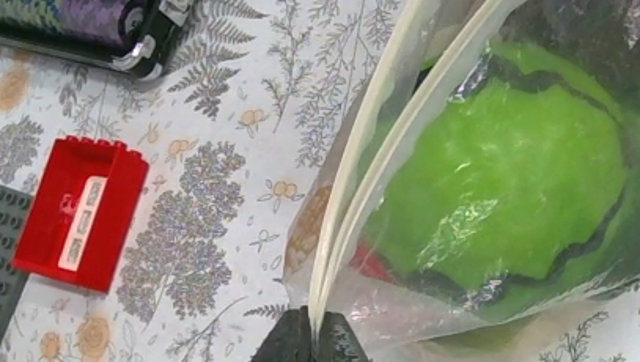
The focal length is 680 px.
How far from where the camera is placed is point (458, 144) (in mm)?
167

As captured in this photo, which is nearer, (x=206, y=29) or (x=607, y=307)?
(x=607, y=307)

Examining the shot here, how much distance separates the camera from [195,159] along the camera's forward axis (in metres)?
0.468

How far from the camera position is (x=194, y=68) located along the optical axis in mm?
499

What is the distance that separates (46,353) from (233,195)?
0.579 ft

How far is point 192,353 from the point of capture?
41.4cm

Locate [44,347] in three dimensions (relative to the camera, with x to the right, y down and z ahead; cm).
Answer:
(-19.4, 11.7, 46.8)

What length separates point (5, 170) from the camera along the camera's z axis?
55.2cm

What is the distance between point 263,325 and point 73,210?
0.187 metres

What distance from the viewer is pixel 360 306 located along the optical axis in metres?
0.156

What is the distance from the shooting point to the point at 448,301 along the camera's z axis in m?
0.167

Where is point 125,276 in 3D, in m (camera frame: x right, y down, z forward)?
(-0.133, 0.065, 0.459)

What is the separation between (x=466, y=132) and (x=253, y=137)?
0.296 meters

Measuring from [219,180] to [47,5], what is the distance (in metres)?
0.204

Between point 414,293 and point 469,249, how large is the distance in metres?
0.018

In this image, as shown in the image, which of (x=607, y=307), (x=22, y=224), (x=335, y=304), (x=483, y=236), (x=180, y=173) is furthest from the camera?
(x=22, y=224)

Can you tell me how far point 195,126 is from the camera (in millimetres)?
479

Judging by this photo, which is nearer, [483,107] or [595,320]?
[483,107]

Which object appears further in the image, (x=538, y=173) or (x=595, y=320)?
(x=595, y=320)

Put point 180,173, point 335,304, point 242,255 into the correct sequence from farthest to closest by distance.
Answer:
point 180,173
point 242,255
point 335,304

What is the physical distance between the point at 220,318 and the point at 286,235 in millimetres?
66

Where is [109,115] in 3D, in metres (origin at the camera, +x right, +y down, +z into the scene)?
(-0.160, -0.049, 0.521)

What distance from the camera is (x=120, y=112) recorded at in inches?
20.34
